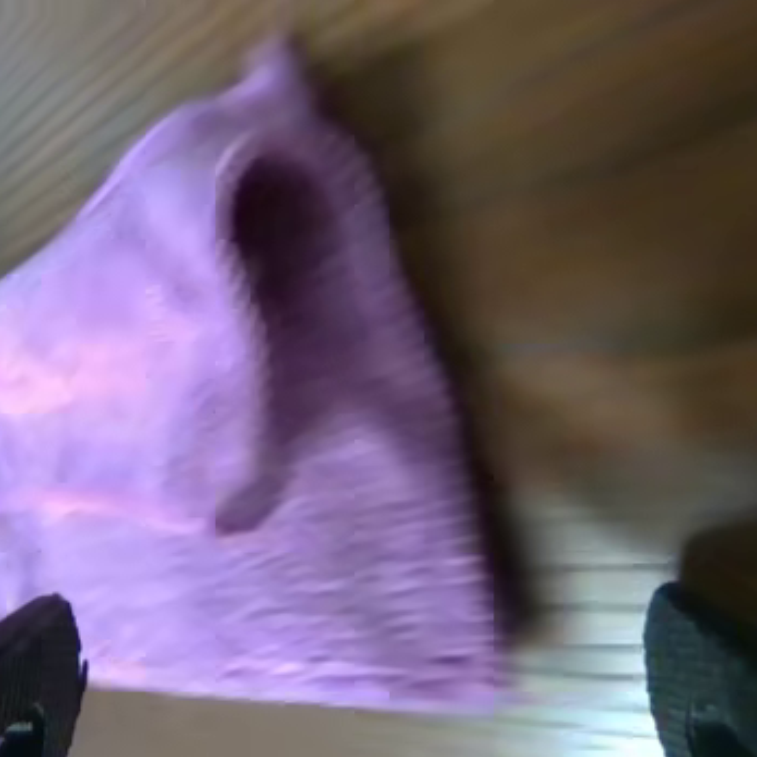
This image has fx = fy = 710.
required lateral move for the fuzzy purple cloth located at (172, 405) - Left
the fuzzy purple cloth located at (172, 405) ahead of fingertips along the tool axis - 6.6 centimetres
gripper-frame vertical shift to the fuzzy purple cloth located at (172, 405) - 0.3 centimetres up
